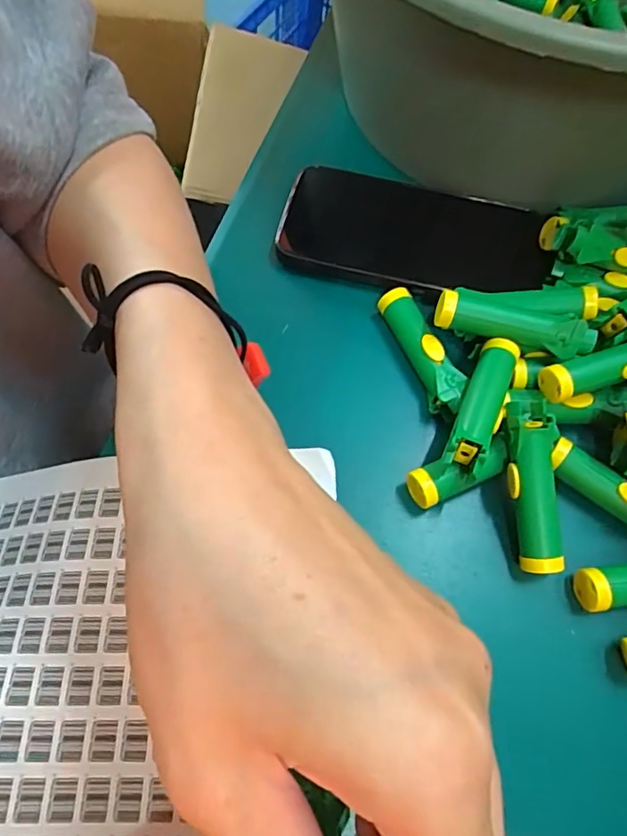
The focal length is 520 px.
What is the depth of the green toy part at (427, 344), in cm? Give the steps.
Opposite edges: (392, 288), (456, 412)
Real size ≈ 7.7 cm
Size in the image = √((456 - 392)² + (412 - 288)²) = 140 px
Depth = focal length × real size / size in the image = 520 × 7.7 / 140 = 28.6 cm
